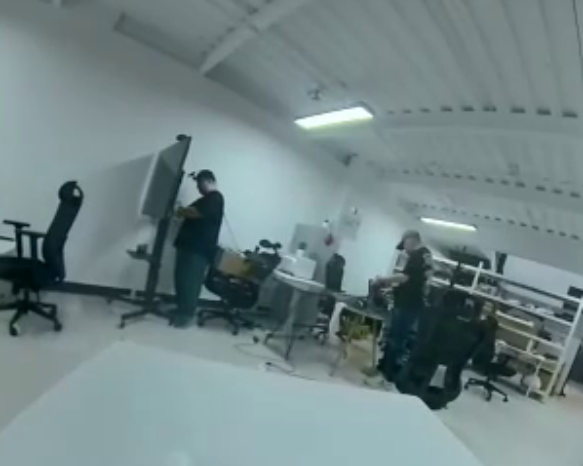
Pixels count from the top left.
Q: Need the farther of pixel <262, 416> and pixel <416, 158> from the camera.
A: pixel <416, 158>
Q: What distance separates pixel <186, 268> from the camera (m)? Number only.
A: 3.16
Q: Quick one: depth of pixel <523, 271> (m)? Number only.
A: 3.66
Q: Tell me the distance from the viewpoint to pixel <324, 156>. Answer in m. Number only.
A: 4.58
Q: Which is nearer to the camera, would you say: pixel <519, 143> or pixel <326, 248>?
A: pixel <519, 143>
